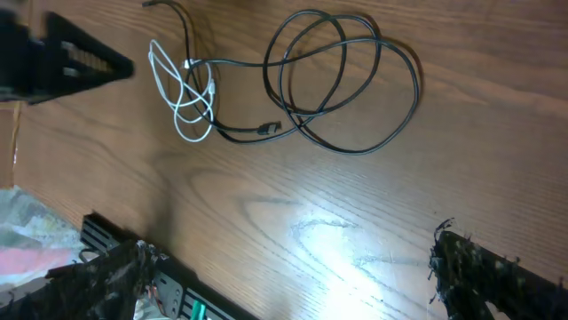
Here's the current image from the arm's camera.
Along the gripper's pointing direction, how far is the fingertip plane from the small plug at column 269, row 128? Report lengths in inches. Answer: Close to 12.7 inches.
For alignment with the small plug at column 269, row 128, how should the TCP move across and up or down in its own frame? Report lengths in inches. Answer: Shift 0.8 inches to the left and 2.4 inches down.
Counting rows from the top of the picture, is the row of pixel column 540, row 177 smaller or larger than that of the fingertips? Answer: The row number is smaller for pixel column 540, row 177.
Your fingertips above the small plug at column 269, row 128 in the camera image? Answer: No.
